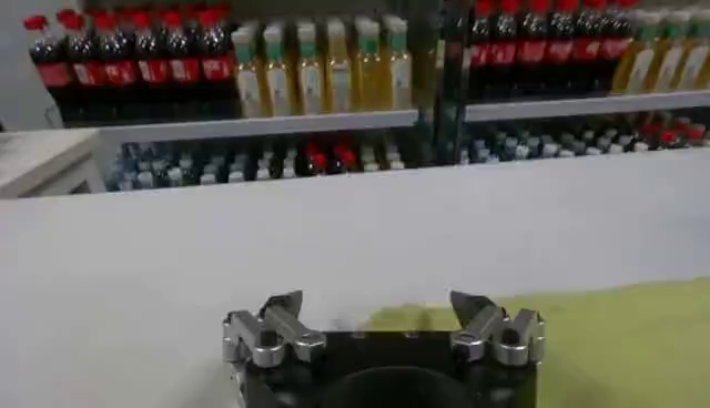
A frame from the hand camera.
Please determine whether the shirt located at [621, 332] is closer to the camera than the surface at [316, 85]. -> Yes.
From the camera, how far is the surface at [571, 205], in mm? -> That's 358 millimetres.
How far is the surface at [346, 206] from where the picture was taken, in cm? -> 36.9 centimetres from the camera.
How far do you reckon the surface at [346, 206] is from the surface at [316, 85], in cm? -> That's roughly 58.7 centimetres.
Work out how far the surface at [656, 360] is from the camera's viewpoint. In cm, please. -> Looks like 20.5 centimetres.
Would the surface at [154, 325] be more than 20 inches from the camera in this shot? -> No.
